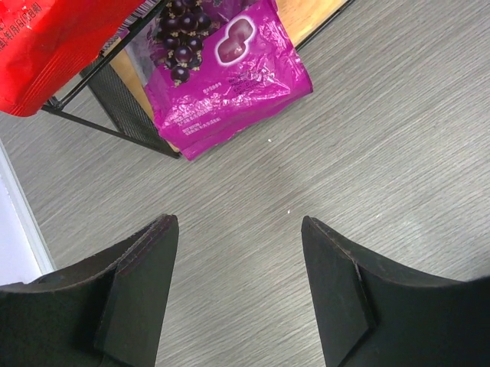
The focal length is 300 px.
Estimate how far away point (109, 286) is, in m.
0.073
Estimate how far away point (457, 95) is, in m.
0.260
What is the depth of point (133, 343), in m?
0.090
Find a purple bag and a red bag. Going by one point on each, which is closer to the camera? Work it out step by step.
Purple bag: pixel (211, 87), depth: about 23.8 cm
Red bag: pixel (51, 38), depth: about 12.1 cm
Depths: 12.1 < 23.8
Closer: red bag
